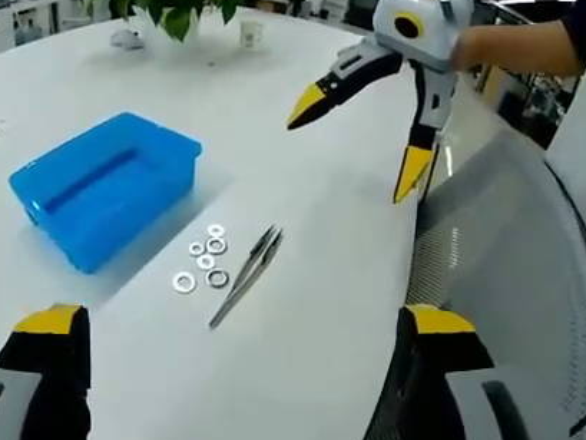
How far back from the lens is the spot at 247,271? 10.2in.
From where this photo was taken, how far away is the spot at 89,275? 8.2in.
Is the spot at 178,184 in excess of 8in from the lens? Yes.
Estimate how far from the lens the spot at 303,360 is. 8.4in.
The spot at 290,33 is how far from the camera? 41.4in.
